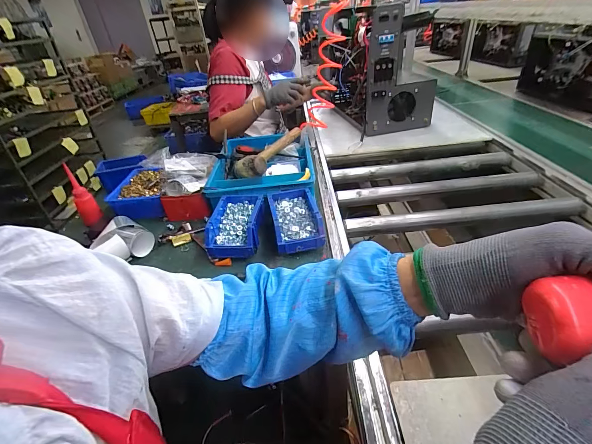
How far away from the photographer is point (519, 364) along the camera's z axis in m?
0.189

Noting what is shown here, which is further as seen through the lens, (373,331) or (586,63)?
(586,63)

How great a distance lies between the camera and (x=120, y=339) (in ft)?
0.717

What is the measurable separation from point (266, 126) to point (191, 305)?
1.256 m

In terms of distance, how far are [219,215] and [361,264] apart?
1.641 feet

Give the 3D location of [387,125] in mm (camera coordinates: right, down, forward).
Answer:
(383, -403, 1283)

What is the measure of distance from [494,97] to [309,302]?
188.4cm

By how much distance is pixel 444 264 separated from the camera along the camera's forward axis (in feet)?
0.786

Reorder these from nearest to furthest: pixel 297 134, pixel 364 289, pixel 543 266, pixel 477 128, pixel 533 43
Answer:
pixel 543 266 → pixel 364 289 → pixel 297 134 → pixel 477 128 → pixel 533 43

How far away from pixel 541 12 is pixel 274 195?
0.997 m

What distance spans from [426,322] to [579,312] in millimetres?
413

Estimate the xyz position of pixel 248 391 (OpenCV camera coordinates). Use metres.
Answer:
(-0.129, 0.462, 0.841)

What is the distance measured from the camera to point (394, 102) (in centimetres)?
122.7

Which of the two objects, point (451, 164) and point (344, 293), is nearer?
point (344, 293)

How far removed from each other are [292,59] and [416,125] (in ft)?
4.907

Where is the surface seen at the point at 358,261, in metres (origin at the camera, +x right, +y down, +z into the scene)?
(0.056, 0.036, 0.277)

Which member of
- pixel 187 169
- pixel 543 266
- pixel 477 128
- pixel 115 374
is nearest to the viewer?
pixel 543 266

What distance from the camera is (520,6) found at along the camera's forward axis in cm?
106.8

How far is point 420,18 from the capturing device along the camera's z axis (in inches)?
45.12

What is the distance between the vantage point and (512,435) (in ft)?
0.505

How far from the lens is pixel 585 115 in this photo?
1276mm

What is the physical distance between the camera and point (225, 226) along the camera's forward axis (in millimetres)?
697

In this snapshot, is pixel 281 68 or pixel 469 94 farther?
pixel 281 68
